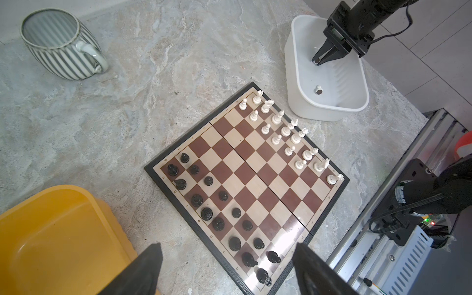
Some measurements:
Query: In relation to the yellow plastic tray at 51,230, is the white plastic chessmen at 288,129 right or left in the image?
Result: right
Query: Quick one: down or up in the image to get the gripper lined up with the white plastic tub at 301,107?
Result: up
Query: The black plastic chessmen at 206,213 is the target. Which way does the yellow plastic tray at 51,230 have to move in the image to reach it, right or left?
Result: right
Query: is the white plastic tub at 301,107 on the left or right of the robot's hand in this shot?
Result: right
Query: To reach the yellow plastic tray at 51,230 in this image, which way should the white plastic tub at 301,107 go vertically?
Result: down
